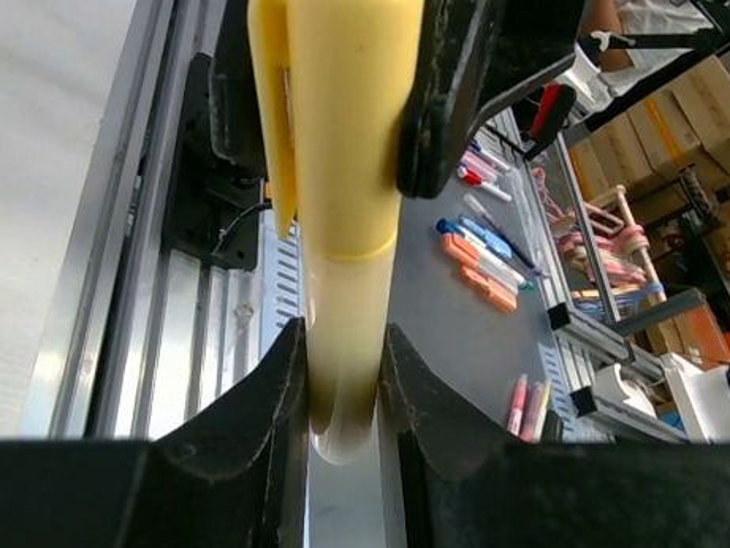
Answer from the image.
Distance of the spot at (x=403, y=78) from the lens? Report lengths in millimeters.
67

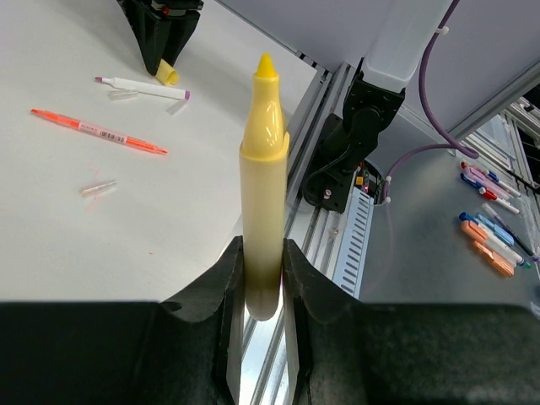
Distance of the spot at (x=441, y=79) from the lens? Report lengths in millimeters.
669

